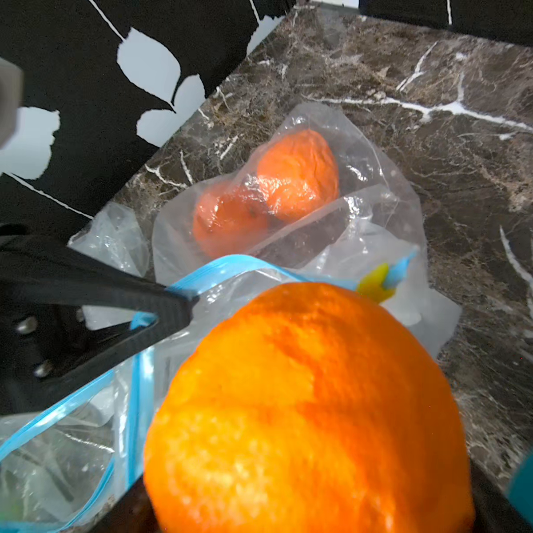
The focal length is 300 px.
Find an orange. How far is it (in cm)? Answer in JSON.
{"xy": [308, 431], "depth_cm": 5.1}
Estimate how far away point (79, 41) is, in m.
0.402
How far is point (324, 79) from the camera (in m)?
0.384
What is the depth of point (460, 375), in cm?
20.4
